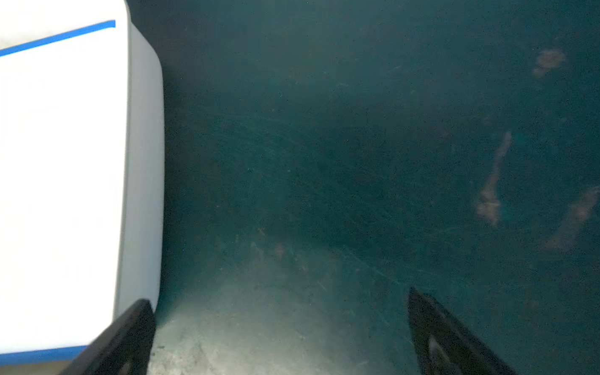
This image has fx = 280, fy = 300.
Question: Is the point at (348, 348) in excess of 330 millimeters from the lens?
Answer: no

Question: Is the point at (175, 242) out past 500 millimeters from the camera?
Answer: no

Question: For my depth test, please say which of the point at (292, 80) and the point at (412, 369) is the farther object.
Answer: the point at (292, 80)

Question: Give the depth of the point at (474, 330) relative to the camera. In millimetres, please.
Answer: 190 millimeters

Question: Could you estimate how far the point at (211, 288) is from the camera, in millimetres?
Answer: 202 millimeters

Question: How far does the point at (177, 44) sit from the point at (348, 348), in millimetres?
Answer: 255 millimeters

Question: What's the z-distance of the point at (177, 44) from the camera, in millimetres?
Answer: 231 millimeters

